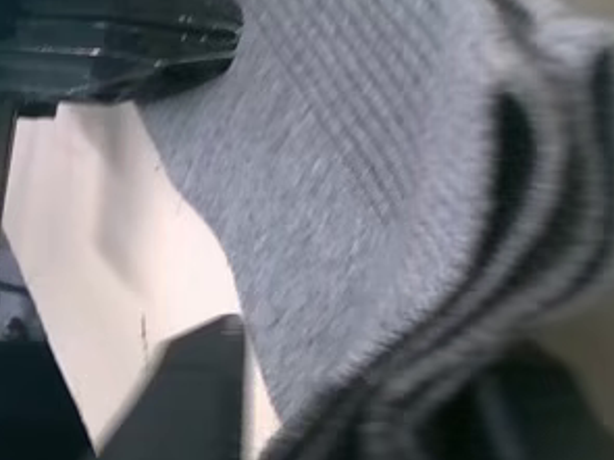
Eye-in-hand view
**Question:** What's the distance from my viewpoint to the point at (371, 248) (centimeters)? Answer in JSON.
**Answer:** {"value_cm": 11.1}

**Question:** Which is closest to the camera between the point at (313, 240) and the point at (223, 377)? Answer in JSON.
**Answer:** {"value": "point at (223, 377)"}

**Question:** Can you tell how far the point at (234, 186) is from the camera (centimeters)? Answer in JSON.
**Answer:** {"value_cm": 15.7}

